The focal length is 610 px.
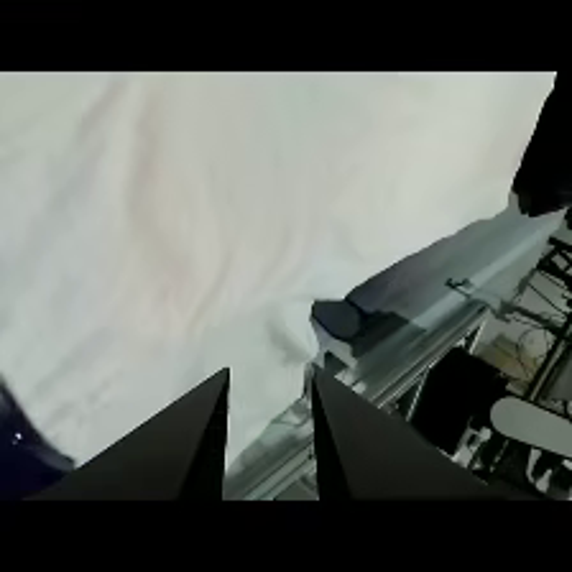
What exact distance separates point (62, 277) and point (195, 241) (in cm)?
7.7

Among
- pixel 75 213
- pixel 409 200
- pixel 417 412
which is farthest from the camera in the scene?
pixel 417 412

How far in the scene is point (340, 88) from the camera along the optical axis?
34.8cm

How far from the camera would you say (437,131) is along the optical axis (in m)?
0.476

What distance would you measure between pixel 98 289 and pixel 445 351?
659 millimetres

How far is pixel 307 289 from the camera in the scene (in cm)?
43.0

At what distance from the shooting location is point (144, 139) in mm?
256

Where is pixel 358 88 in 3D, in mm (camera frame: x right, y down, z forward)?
(54, -123, 361)

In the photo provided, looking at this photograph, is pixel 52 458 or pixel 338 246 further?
pixel 338 246

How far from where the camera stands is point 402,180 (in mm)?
468

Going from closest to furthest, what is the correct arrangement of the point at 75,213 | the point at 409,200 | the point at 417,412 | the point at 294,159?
the point at 75,213, the point at 294,159, the point at 409,200, the point at 417,412

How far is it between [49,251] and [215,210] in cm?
9.5

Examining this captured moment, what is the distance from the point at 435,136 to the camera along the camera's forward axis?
476 mm

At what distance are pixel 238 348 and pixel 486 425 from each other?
54.1 centimetres

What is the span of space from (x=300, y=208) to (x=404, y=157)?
0.124 m

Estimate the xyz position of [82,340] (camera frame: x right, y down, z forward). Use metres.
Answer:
(-0.085, 0.021, 0.282)

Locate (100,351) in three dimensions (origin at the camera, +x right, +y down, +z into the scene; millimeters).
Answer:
(-80, 27, 295)

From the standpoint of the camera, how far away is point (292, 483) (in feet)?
1.947

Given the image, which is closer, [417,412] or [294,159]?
[294,159]

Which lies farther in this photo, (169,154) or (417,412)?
(417,412)

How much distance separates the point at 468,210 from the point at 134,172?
460mm

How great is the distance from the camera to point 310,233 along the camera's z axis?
398 millimetres

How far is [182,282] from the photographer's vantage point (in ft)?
1.045
